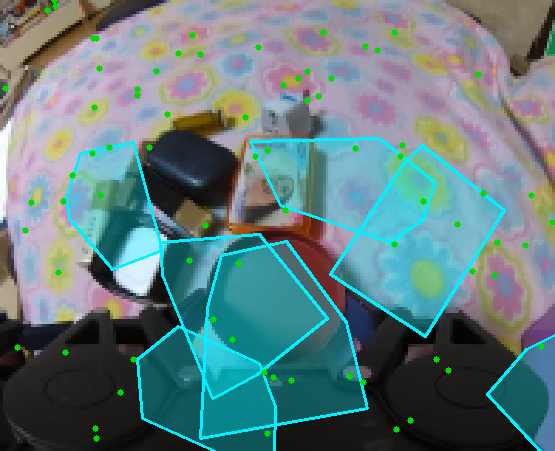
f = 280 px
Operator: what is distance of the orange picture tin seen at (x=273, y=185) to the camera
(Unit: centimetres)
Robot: about 19.3 cm
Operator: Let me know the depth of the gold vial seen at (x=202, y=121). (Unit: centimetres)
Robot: about 24.3 cm
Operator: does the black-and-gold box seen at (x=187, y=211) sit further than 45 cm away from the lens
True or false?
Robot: false
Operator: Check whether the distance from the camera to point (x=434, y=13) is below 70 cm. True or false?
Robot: true
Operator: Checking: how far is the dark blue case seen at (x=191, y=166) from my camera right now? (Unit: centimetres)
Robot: about 20.4 cm
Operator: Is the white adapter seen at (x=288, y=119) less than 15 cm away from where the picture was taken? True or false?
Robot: false
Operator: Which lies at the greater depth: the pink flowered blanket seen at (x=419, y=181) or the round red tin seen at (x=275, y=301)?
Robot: the pink flowered blanket
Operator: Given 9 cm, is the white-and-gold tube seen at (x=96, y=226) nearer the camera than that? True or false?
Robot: false
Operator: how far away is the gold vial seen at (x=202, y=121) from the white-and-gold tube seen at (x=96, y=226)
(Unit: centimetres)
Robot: about 13.6 cm
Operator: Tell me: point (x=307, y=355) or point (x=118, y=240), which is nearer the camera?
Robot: point (x=307, y=355)
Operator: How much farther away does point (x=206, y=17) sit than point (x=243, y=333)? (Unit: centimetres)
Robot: about 28.8 cm
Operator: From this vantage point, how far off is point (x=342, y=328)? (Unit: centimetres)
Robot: about 16.9 cm
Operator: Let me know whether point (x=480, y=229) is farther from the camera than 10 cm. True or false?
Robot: true
